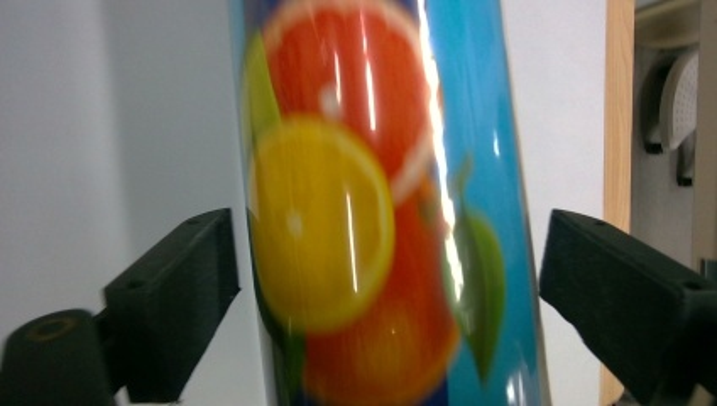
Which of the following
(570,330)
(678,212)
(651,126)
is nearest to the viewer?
(570,330)

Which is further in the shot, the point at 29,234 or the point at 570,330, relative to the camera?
the point at 570,330

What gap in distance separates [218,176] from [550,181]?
0.281 m

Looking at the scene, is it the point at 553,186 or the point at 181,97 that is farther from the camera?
the point at 553,186

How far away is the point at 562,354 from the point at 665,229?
60.81 inches

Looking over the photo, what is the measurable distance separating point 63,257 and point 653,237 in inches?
71.87

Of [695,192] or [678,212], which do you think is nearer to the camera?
[695,192]

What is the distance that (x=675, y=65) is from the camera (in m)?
1.346

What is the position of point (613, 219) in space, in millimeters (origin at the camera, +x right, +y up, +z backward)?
(285, -17, -406)

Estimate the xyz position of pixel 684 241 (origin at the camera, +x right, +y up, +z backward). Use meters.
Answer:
(1.402, -0.160, -1.561)

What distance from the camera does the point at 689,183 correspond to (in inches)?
59.97

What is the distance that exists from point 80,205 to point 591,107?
409mm

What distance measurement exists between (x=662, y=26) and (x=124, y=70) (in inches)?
61.03

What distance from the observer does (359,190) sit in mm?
70

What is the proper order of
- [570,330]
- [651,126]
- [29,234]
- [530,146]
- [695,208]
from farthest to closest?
[651,126], [695,208], [570,330], [530,146], [29,234]

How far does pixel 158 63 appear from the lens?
18.1 centimetres

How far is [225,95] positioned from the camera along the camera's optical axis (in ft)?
0.645

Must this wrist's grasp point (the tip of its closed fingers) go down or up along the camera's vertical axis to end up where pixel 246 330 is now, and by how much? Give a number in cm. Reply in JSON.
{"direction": "down", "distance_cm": 6.4}

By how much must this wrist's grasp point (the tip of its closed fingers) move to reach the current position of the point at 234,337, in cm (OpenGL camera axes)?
(-7.8, -6.7, -9.4)

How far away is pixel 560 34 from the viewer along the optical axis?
32.5cm

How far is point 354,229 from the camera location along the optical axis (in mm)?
71

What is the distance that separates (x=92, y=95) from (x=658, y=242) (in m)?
1.865

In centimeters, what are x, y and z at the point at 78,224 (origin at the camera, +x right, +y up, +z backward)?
(-13.0, -0.9, -16.9)

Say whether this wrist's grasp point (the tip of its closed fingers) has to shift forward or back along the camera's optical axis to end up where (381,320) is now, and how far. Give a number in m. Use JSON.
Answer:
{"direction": "back", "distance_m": 0.041}

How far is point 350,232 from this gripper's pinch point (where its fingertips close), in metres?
0.043

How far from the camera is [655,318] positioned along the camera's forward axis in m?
0.067

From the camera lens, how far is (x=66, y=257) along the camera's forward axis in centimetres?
16.8
